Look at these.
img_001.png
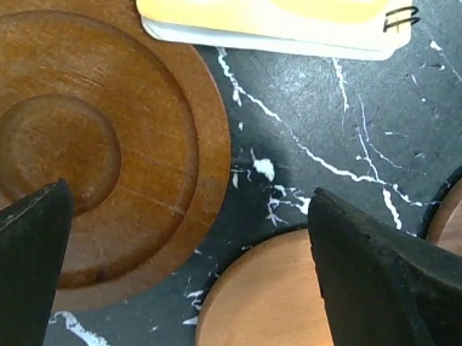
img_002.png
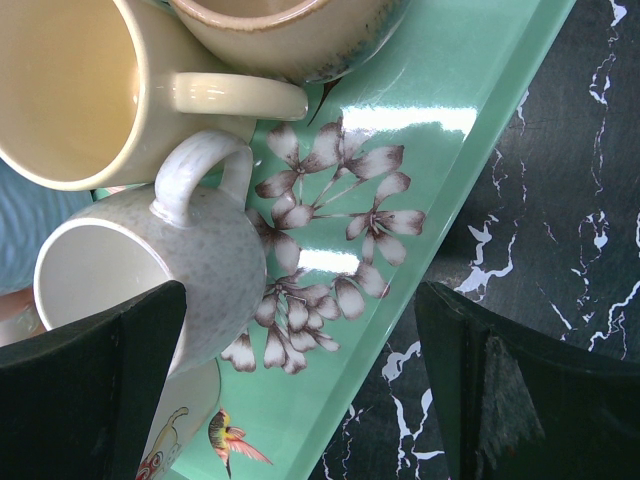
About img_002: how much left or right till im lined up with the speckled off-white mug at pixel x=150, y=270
3.5 inches to the left
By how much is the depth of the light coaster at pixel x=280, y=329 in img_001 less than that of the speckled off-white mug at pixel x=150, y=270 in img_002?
2.0 inches
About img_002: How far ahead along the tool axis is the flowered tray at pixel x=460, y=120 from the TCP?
3.5 inches
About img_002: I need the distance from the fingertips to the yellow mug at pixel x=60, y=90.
5.7 inches
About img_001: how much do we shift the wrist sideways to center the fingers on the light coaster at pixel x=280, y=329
1.4 inches to the right
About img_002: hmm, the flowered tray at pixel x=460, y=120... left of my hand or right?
right
